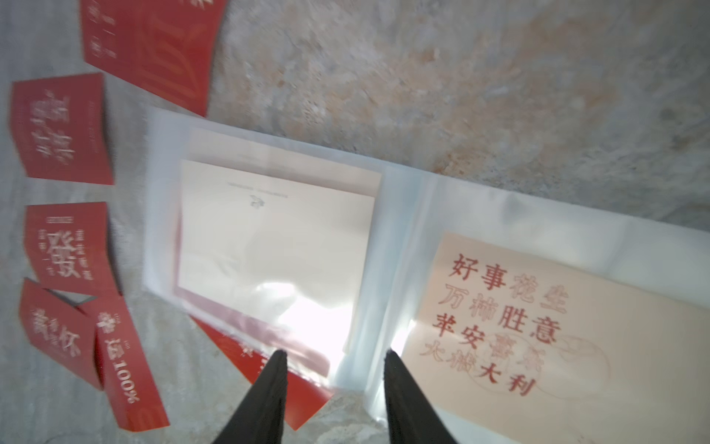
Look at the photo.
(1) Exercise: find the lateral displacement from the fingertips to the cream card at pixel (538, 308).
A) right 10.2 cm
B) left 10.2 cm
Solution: A
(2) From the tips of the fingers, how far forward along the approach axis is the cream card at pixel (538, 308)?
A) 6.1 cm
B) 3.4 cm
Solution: B
